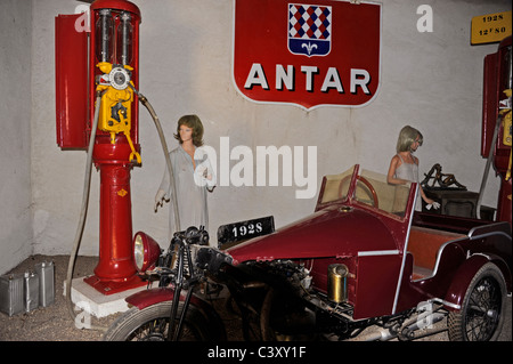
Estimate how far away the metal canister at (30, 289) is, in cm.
320.7
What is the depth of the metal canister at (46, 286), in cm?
330.1
